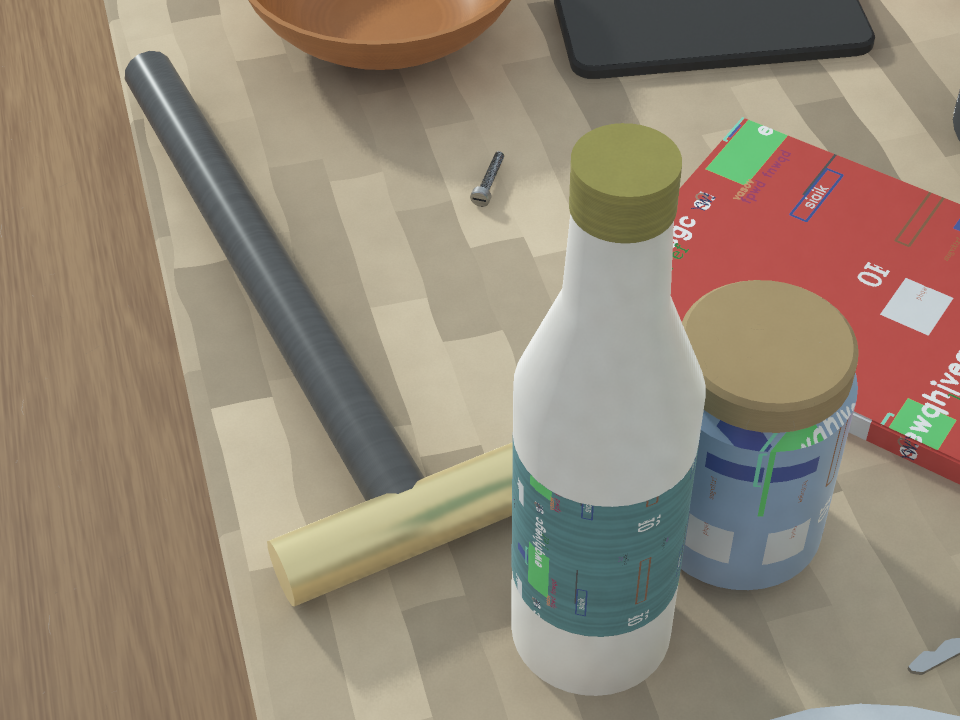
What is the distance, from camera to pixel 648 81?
2.694 feet

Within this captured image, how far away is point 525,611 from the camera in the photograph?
569mm

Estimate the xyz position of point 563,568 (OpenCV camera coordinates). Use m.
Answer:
(0.028, 0.069, 0.530)

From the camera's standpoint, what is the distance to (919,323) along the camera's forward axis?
69.0 centimetres

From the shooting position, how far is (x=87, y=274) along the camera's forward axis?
5.671 feet

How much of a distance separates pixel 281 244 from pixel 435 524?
17.0cm

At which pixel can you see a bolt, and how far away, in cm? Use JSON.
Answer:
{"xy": [483, 191], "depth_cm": 75.3}

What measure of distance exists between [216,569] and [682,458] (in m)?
1.034

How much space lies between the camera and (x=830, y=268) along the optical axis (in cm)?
71.3

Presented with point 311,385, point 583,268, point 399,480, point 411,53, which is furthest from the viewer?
point 411,53

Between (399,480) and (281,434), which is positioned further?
(281,434)

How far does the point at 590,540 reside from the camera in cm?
51.4

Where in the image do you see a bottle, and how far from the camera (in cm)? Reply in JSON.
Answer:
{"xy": [606, 429], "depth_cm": 47.7}

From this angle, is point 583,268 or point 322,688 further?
point 322,688

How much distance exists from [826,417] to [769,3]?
0.371m

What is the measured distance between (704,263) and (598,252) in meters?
0.282

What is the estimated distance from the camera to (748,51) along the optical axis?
2.702 feet

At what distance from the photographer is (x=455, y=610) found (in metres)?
0.610

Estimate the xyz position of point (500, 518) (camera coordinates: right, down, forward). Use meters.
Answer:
(0.008, 0.062, 0.627)
